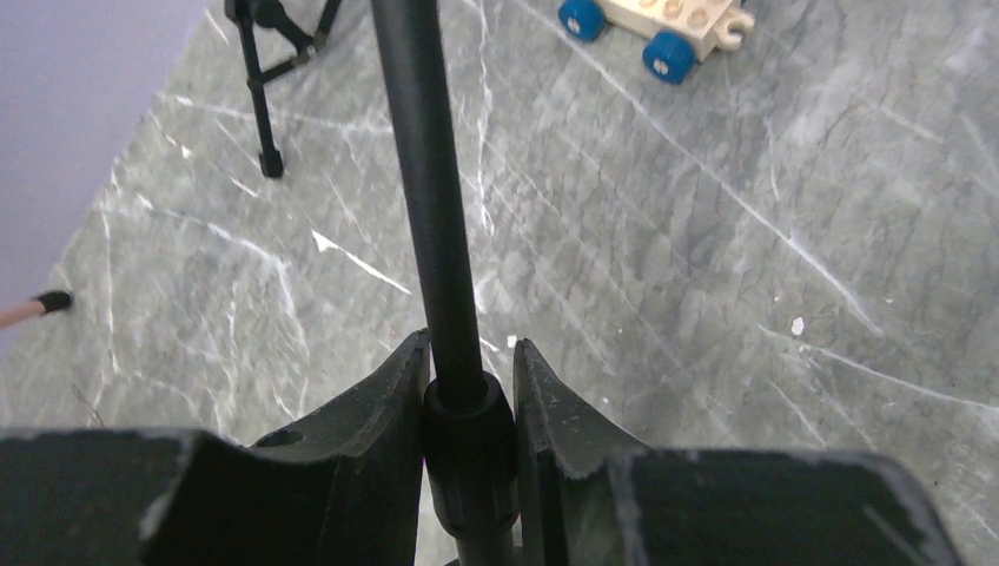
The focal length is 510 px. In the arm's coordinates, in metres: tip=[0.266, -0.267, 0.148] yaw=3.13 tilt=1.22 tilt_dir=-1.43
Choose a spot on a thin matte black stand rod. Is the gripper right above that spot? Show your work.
Thin matte black stand rod: pixel (430, 201)
Where the gripper would land: (584, 390)
Error right in the image ≈ 0.017 m (measured parallel to the ground, though from here the point appears left of the landing spot)
Error up in the image ≈ 0.016 m
Image right, in the arm's axes = (cos(yaw), sin(yaw)) = (cos(3.13), sin(3.13)) = (-1.000, 0.012)
Image up, in the arm's axes = (-sin(yaw), cos(yaw)) = (-0.012, -1.000)
Move = error right · image right + error up · image up = 0.017 · (-1.000, 0.012) + 0.016 · (-0.012, -1.000) = (-0.017, -0.016) m
New position = tip + move = (0.266, -0.267) + (-0.017, -0.016) = (0.249, -0.283) m
Length of the move = √((-0.017)² + (-0.016)²) = 0.023 m
Lined up (within 0.02 m)? 0.023 ≥ 0.02, so no
